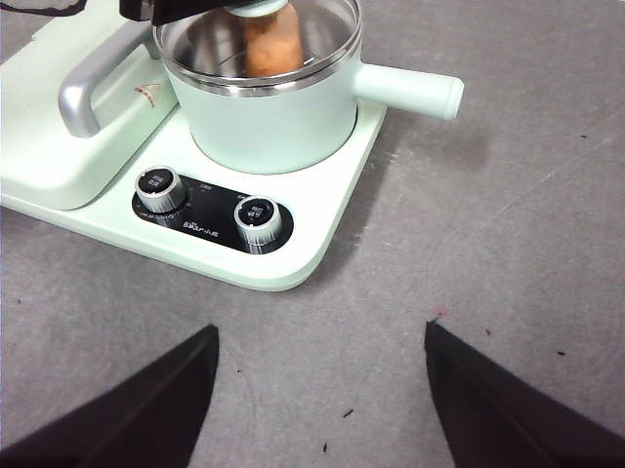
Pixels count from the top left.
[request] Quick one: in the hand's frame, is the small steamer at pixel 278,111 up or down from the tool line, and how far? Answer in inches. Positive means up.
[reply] 1.5
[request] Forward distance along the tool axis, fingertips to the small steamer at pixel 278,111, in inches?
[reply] 8.7
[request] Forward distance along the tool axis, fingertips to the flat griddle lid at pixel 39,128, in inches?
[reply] 10.2
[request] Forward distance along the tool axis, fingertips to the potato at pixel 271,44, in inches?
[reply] 10.2
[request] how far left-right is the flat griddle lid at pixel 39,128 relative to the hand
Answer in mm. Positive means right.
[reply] -227
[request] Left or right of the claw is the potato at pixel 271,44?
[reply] left
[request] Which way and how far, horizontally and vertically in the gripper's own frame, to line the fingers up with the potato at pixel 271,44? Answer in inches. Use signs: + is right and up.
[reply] -1.5, 3.3
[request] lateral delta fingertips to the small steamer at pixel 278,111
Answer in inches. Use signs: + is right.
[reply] -1.2
